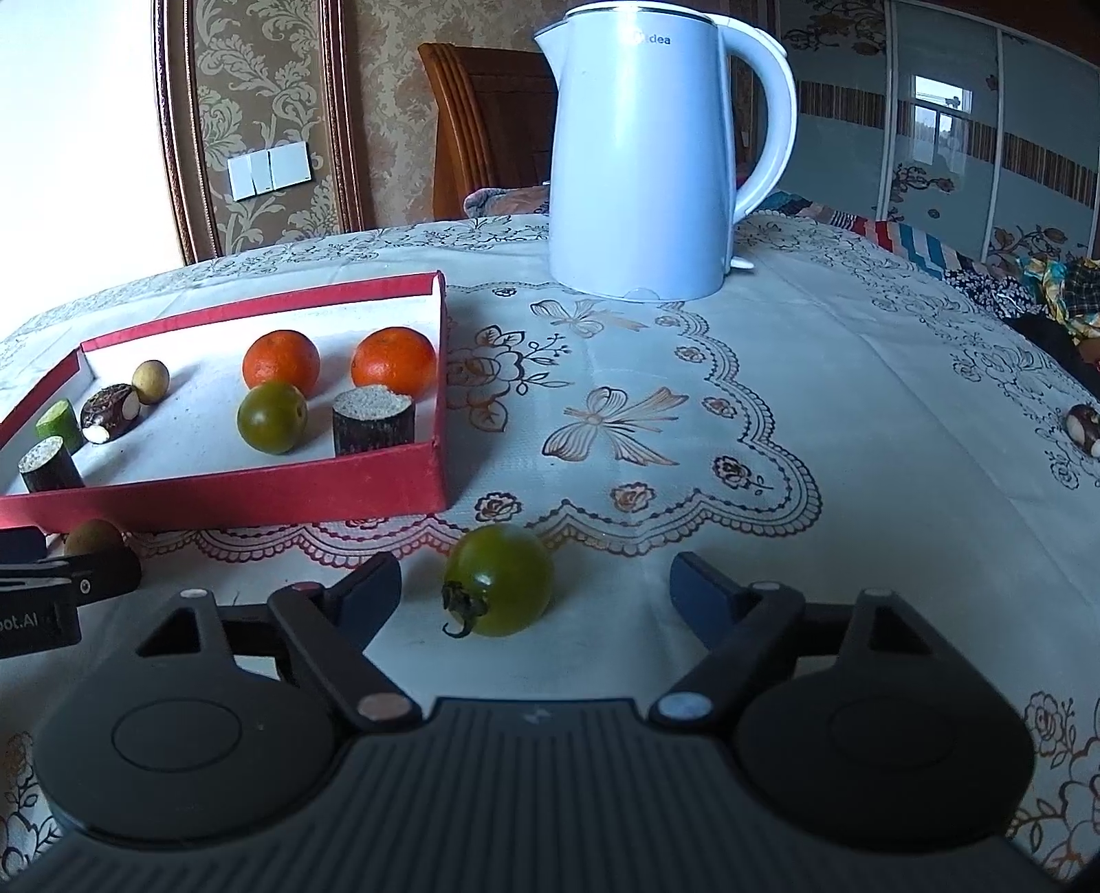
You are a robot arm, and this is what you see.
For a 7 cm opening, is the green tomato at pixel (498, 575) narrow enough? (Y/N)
Y
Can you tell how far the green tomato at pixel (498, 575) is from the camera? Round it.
14 cm
